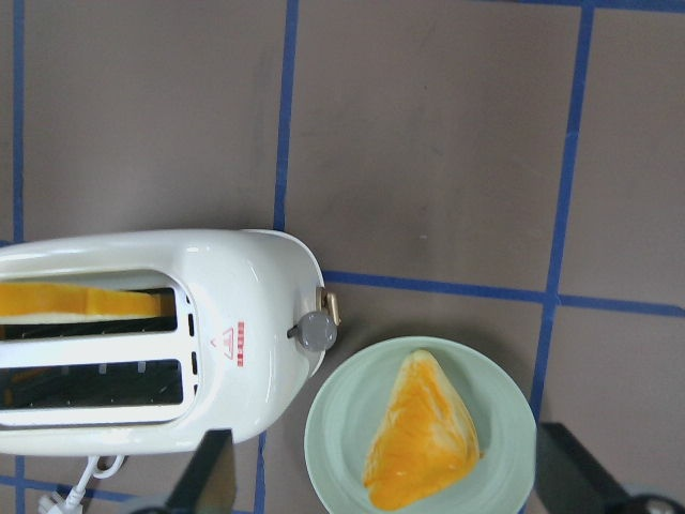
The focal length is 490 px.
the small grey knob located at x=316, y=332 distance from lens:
30 cm
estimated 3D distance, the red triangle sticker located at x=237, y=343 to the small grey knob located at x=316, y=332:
5 cm
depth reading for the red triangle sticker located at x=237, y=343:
28 cm
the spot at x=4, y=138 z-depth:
45 cm
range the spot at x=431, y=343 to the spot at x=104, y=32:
39 cm
